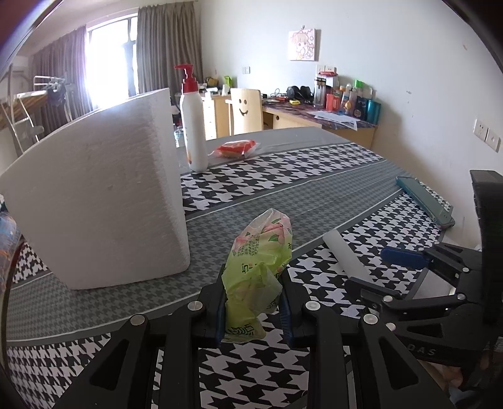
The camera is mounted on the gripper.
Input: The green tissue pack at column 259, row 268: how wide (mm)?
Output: About 29 mm across.
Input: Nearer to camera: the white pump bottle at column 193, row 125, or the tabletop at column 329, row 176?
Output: The white pump bottle is the nearer one.
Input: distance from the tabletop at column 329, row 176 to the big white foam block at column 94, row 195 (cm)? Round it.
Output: Roughly 35 cm in a straight line.
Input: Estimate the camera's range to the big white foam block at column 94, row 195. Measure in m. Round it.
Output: Its depth is about 0.10 m.
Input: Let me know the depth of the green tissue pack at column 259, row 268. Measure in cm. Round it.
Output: It's about 9 cm away.
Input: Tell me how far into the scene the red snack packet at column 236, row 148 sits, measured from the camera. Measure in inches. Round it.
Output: Looks like 15 in.
